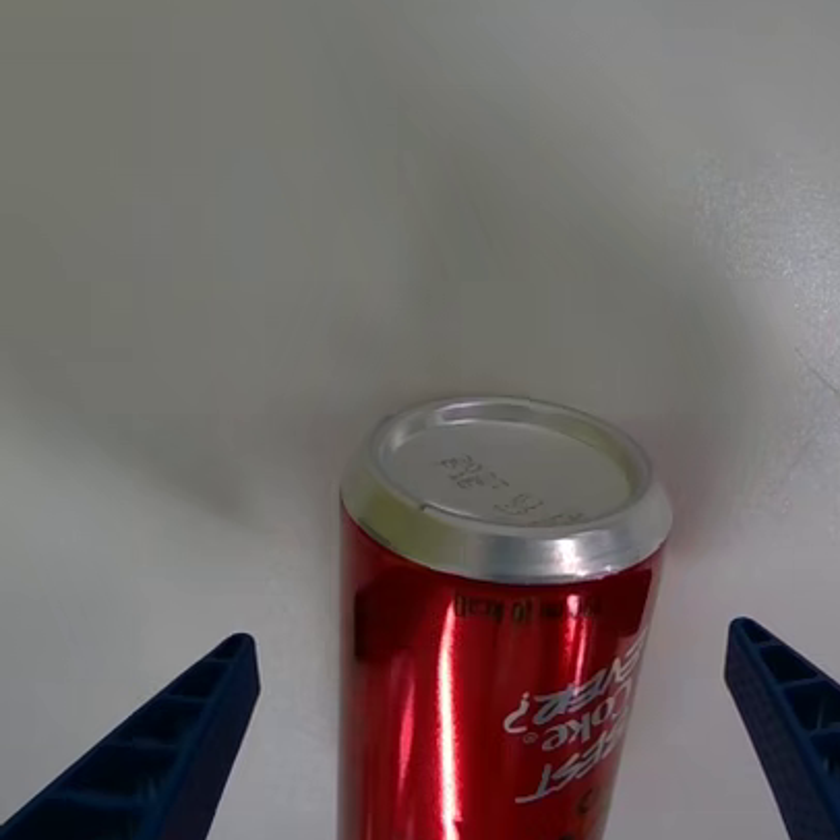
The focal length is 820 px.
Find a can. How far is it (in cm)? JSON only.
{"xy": [497, 725], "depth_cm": 11.4}
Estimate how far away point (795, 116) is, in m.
0.124
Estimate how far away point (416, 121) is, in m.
0.131
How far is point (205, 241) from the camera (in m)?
0.144
